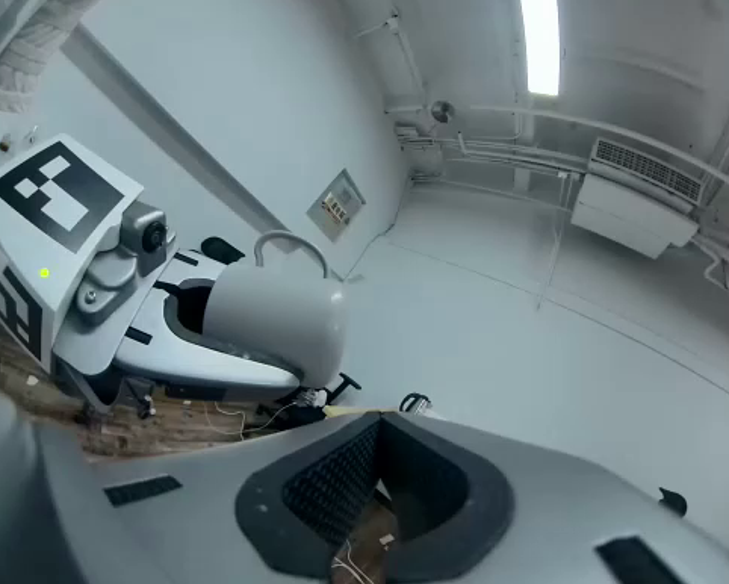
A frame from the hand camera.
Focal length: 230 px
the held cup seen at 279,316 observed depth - 0.13 meters
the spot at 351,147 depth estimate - 1.89 meters
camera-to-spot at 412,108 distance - 1.78 meters
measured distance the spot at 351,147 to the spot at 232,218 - 1.21 meters
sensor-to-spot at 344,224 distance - 2.18 meters
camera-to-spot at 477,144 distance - 1.78 meters
